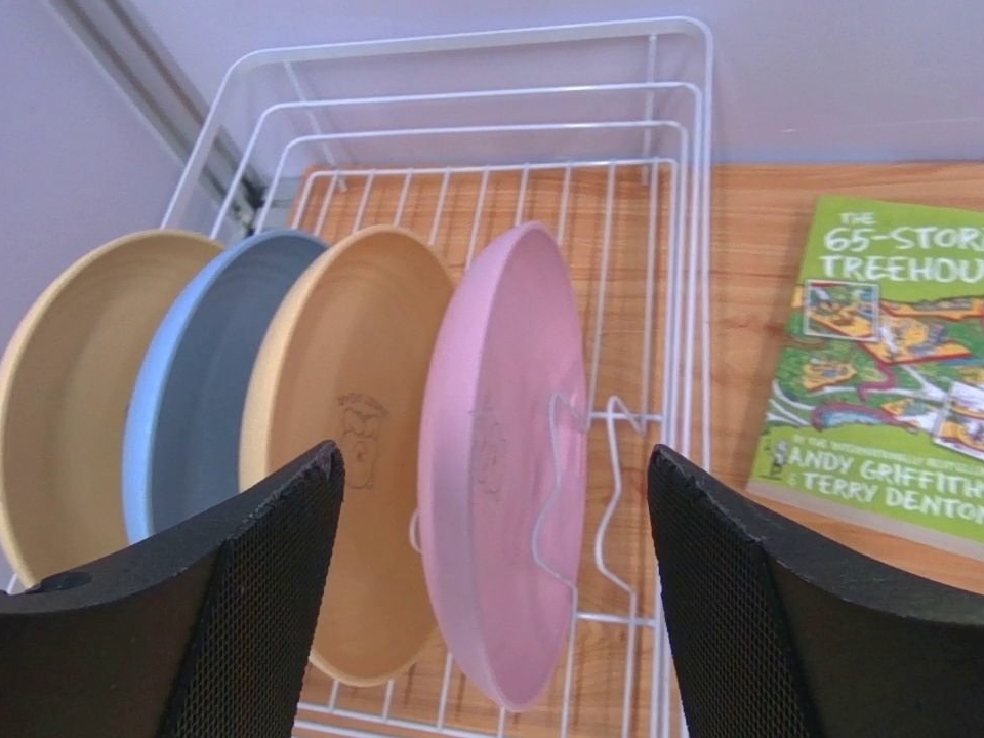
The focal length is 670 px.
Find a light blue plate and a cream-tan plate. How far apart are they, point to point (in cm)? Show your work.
Light blue plate: pixel (166, 393), depth ≈ 22.6 cm
Cream-tan plate: pixel (75, 488), depth ≈ 25.3 cm
Gap across the image ≈ 6.2 cm
Depth gap = 25.3 − 22.6 = 2.7 cm
Distance = √(gap across the image² + depth gap²) = √(6.2² + 2.7²) = 6.8 cm
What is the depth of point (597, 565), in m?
0.369
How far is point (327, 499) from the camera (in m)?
0.133
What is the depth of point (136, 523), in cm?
21.2
